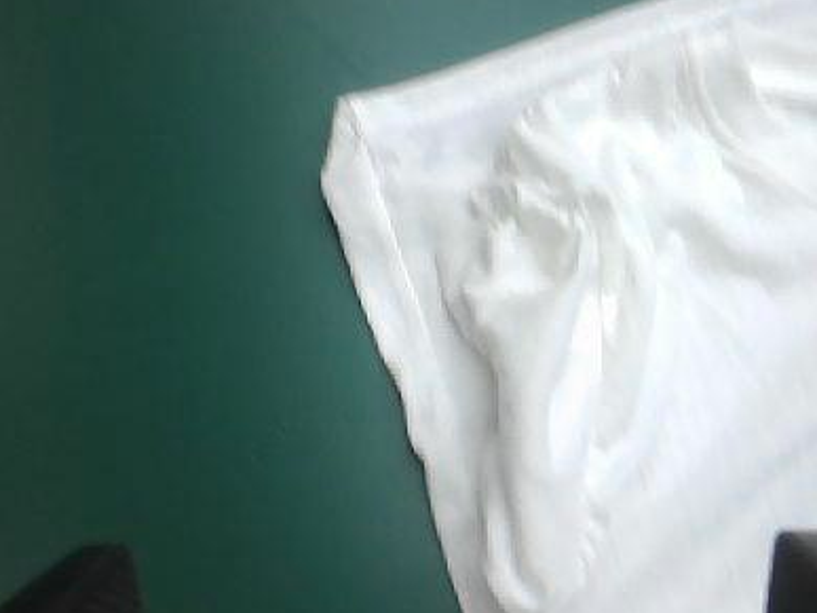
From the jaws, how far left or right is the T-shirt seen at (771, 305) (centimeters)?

right: 12.6 centimeters

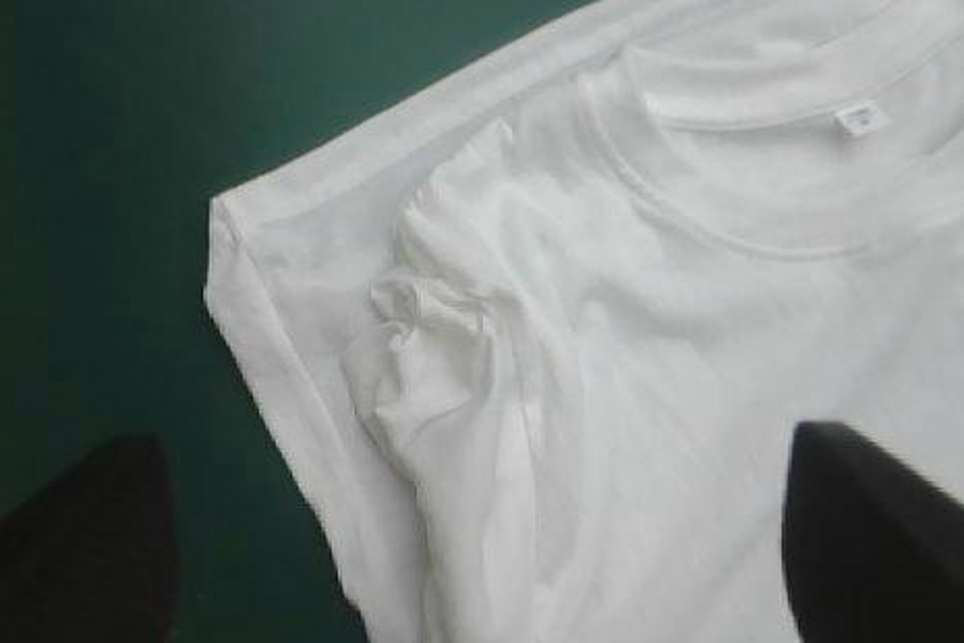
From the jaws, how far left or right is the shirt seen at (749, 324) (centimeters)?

right: 10.2 centimeters

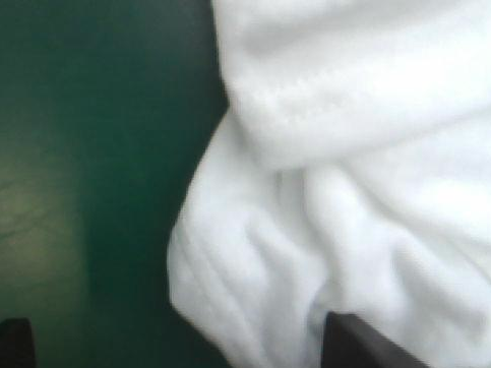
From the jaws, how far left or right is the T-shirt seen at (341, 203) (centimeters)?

right: 3.6 centimeters

